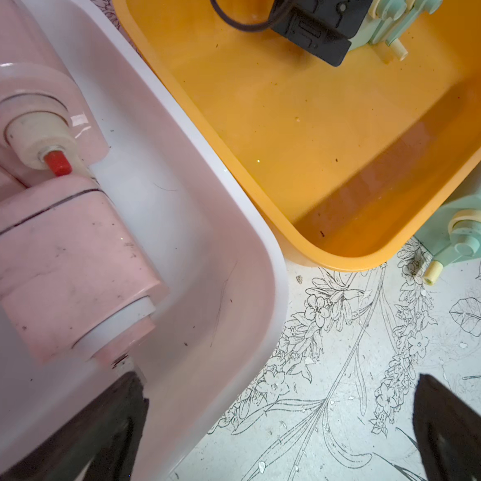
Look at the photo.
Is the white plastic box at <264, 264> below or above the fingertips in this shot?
above
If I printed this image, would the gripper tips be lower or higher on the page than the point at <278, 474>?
higher
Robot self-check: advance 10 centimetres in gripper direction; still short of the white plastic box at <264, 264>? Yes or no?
no
